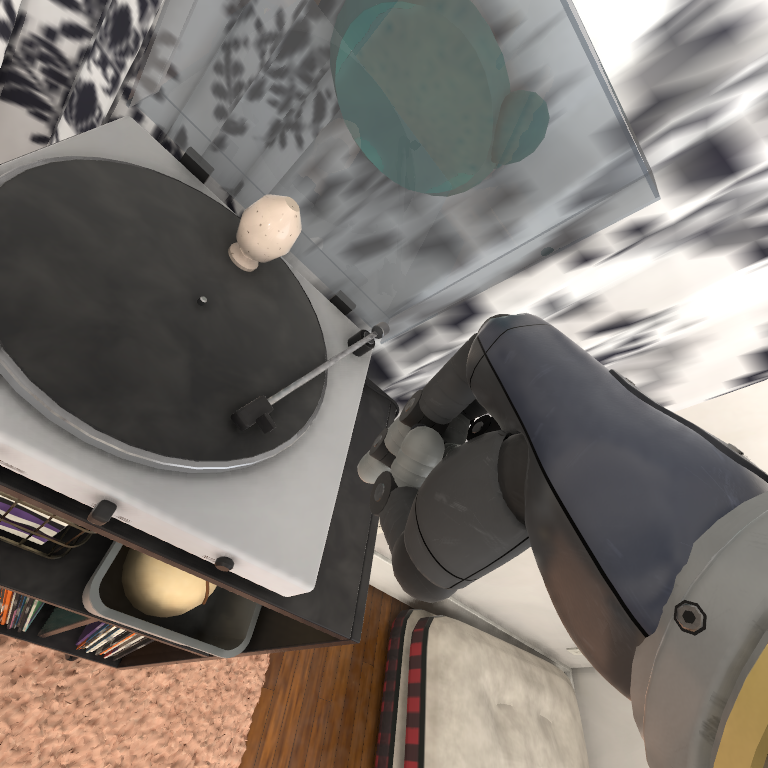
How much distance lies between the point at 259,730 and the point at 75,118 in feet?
4.369

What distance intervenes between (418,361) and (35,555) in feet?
1.780

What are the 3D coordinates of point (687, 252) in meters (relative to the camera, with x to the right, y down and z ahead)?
(0.361, -0.156, 0.490)

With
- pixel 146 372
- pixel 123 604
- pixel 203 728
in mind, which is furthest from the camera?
pixel 203 728

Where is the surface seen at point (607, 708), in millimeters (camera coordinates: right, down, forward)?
(962, 1397, 1773)

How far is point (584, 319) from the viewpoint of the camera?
1.852 feet

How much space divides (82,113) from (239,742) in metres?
1.301

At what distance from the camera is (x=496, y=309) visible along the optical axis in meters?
0.564

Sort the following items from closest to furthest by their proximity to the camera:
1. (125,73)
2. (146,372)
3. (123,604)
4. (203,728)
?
1. (146,372)
2. (125,73)
3. (123,604)
4. (203,728)

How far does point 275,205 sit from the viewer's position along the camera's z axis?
1.217 feet

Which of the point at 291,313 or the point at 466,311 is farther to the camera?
the point at 466,311

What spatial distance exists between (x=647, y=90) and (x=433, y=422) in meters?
0.434

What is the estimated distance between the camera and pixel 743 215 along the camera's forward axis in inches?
17.97

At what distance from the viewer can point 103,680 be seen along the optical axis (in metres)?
0.871

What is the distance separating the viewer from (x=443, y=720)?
3.891ft

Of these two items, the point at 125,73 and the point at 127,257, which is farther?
the point at 125,73

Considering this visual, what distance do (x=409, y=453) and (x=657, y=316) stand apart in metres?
0.525

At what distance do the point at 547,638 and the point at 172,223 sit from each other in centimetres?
200.3

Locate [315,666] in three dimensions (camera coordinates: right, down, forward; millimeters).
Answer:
(-206, 851, 1240)

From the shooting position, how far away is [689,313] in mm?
543

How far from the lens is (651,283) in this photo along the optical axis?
51.7 cm

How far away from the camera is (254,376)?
0.370 meters

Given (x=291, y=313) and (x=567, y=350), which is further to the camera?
(x=291, y=313)
